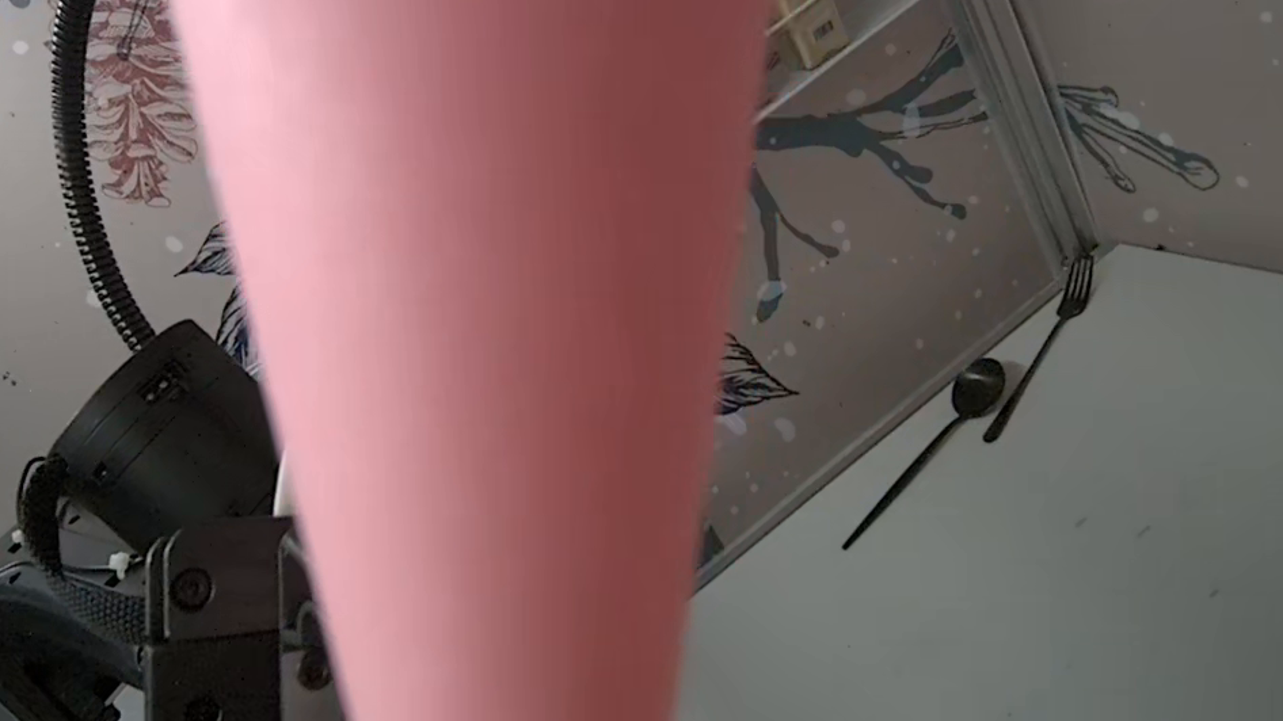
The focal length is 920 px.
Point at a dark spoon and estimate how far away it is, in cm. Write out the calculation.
Position in the image: (977, 389)
Endpoints: (841, 546), (1000, 364)
Apparent size = √((1000 − 841)² + (546 − 364)²) = 242 px
True size ≈ 20.1 cm
Depth = focal length × true size / apparent size = 920 × 20.1 / 242 = 76.4 cm
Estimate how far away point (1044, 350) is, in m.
0.81
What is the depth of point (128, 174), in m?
0.71
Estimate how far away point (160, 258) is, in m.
0.73
